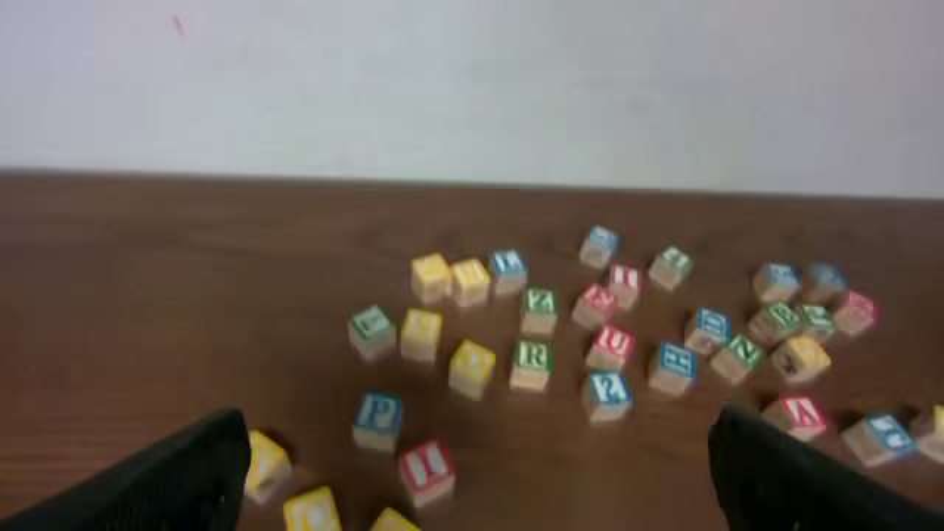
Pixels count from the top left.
Input: If the arm reached for the image centre instead of the yellow block at [310, 509], which way would it need to shift to reach the yellow block at [310, 509], right or left?
Output: Left
Input: Does dragging the yellow block at [310, 509] rightward take it away from the middle of the image?
Output: No
